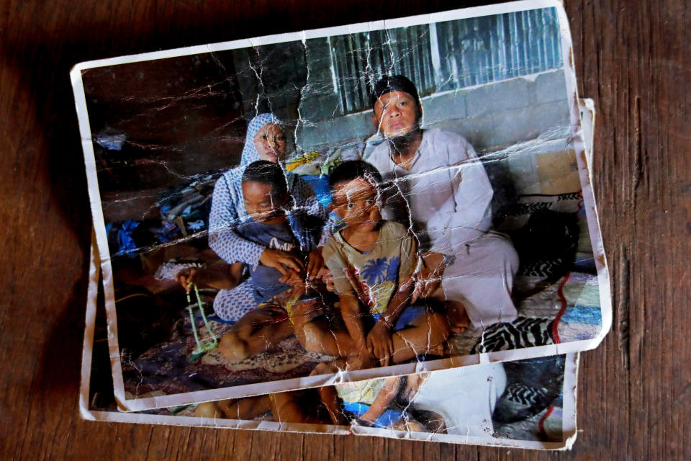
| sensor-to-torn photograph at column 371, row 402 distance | 239 mm. |
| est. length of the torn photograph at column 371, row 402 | 174 mm. |
